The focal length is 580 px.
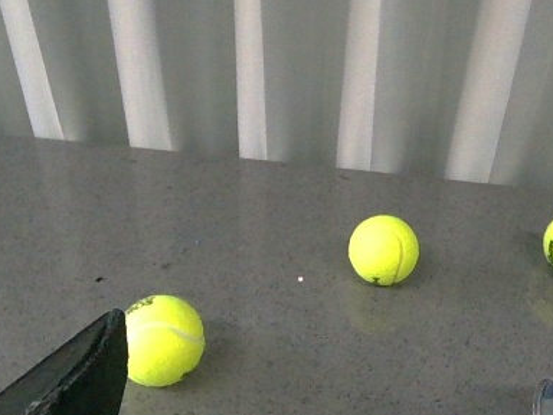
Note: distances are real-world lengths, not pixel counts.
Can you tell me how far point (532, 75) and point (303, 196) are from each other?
12.08 inches

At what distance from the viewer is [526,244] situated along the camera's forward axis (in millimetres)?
627

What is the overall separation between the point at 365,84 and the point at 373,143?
7.9cm

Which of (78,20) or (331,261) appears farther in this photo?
(78,20)

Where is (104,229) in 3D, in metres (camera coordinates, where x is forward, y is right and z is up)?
(0.626, -0.184, -0.024)

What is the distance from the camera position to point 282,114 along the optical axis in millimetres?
754

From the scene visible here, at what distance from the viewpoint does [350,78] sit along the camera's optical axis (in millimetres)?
711

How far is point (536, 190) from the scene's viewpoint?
28.93 inches

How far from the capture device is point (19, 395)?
0.254 ft

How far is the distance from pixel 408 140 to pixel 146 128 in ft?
1.16

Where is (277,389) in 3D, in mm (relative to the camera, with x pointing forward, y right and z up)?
(440, 1, -140)

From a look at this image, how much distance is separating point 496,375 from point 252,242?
0.904ft

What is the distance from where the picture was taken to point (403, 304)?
0.53 metres

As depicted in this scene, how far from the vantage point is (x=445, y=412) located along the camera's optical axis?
0.42m

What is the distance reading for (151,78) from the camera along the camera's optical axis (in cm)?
75.4

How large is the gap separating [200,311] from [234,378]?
0.279 feet

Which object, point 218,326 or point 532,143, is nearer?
point 218,326

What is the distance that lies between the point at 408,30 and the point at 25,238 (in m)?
0.48

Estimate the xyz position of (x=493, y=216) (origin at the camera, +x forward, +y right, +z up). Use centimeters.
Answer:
(67.5, 25.9, -1.1)

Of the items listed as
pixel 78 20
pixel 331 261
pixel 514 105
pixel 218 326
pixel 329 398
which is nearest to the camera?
pixel 329 398

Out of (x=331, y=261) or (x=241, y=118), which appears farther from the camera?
(x=241, y=118)

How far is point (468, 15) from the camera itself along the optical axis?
65.5cm

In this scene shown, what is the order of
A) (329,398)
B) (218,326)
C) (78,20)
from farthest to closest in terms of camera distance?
(78,20) > (218,326) > (329,398)
